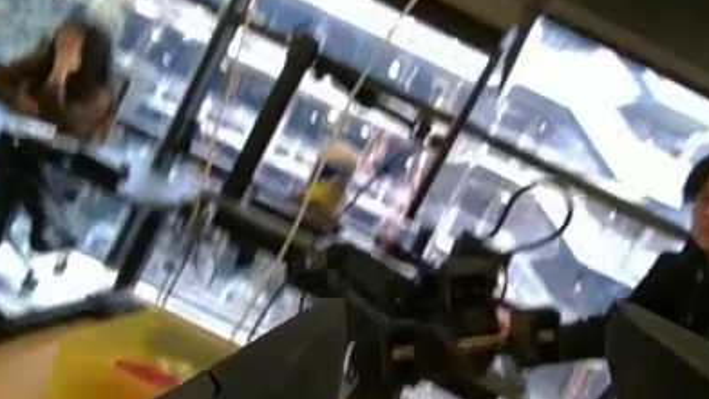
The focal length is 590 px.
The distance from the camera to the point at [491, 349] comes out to 1.9 feet.
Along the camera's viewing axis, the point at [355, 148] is 5.1 feet out.
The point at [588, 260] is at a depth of 10.7 feet.
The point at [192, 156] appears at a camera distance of 11.9 feet.
